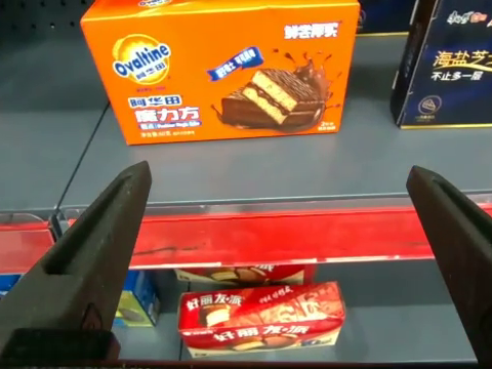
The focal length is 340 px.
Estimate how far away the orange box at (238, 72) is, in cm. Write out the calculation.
Actual span ~ 17.0 cm
Edge pixels: (99, 72), (347, 72)
Span in pixels = 347 - 99 = 248 px
Distance from the camera = focal length * actual span / span in pixels = 340 * 17.0 / 248 = 23.3 cm
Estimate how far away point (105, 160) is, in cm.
26.7
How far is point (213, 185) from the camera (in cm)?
24.1
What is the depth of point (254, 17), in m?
0.207
